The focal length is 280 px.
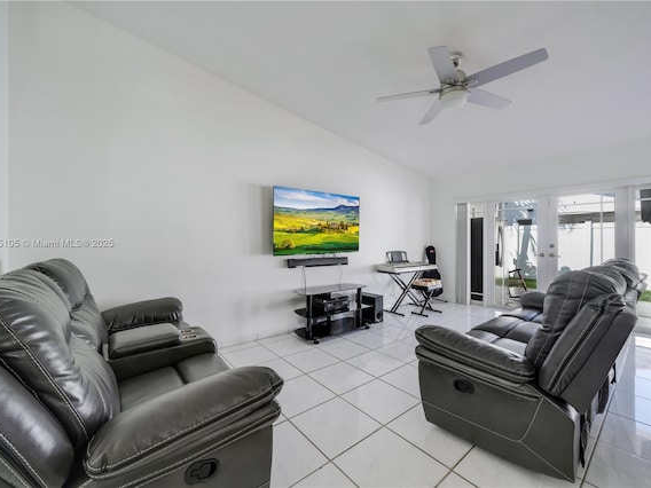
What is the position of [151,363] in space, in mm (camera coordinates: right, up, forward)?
(-1016, -705, 1707)

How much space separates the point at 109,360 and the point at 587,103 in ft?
14.9

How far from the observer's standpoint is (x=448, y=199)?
5.40 metres

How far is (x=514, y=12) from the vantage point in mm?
1953

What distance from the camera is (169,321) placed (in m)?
2.35

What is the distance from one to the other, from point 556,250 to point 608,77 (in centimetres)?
257

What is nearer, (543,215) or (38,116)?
(38,116)

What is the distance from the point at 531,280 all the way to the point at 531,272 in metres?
0.13

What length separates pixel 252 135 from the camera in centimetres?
337

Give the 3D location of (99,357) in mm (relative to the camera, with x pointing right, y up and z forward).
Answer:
(-999, -506, 1293)

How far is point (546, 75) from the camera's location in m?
2.47

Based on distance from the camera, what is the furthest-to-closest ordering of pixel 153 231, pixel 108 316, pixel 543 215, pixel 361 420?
pixel 543 215 → pixel 153 231 → pixel 108 316 → pixel 361 420

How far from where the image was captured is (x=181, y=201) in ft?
9.55

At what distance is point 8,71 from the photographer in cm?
218

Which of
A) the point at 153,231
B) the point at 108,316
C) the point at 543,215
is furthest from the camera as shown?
the point at 543,215

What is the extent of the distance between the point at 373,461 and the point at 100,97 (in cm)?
344

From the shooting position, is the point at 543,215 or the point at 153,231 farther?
the point at 543,215

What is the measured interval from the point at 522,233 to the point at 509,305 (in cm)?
125

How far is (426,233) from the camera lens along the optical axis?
18.6 ft

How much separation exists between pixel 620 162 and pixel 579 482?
4034 mm

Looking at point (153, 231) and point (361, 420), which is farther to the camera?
point (153, 231)

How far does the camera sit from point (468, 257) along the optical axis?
5.15 meters

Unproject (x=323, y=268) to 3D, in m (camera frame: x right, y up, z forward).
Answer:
(-0.01, -0.35, 4.02)
